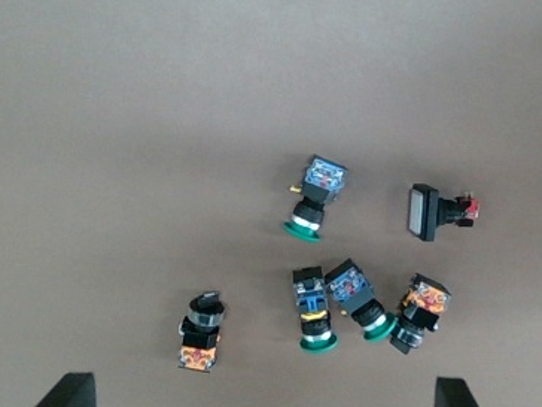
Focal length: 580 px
1. Quick one: depth of the point at 437,45? Tell me briefly.
About 20.8 inches from the camera.
2. please estimate depth for the point at 350,78
Answer in a sentence.
That's 21.1 inches.
3. camera to the point at 486,148 distance pls
Tell me briefly.
Roughly 21.6 inches from the viewpoint.
4. what's the real distance the point at 350,78 to the point at 124,175
Tell me briefly.
About 9.3 inches, straight-line.
5. need distance the point at 536,63 to the point at 292,392
Tell me briefly.
Straight line: 16.3 inches.
6. What depth does the camera see the point at 124,175 at? Answer in a sentence.
The point at 124,175 sits about 22.2 inches away.
7. At what distance from the camera does the point at 536,63 appear? Answer in a sentence.
That's 20.8 inches.
